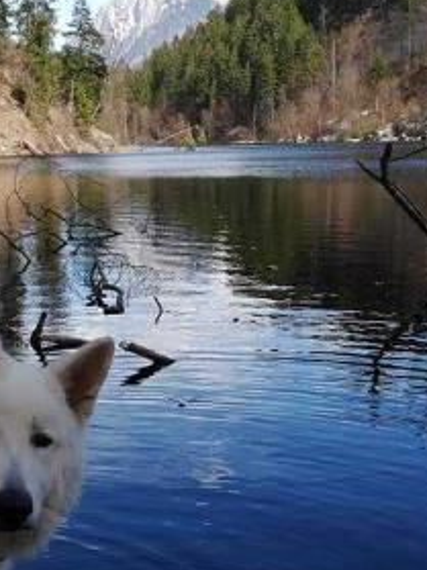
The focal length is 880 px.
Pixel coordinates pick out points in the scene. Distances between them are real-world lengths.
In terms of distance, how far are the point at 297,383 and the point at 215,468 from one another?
15.5 feet

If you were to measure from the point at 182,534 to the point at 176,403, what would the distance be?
5374mm

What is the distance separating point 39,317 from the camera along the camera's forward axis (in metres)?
20.6

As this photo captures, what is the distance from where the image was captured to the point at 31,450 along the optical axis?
4.71 m

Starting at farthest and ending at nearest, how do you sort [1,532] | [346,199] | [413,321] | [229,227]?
[346,199] → [229,227] → [413,321] → [1,532]

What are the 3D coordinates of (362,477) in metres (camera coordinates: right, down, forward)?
(1.94, 2.50, 11.45)

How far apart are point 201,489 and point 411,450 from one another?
3.38m

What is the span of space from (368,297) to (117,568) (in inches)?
709

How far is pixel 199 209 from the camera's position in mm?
51172

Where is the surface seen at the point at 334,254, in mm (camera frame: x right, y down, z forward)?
(4483, -1103, 33701)

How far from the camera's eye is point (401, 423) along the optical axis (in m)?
13.7

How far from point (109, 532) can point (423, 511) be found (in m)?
3.74

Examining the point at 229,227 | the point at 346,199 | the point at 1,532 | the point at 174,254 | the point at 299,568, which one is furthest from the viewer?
the point at 346,199

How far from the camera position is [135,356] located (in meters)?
18.4

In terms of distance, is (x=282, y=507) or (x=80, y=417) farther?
(x=282, y=507)

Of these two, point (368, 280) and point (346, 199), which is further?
point (346, 199)

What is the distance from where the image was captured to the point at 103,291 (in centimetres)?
2504

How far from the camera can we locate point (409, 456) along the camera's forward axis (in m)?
12.3

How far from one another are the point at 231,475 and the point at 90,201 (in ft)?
139

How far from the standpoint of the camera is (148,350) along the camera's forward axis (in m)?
18.0

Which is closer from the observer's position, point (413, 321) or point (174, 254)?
point (413, 321)

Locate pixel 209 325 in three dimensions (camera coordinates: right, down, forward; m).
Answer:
(-0.11, 1.02, 21.75)

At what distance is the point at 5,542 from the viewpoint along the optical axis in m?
4.85
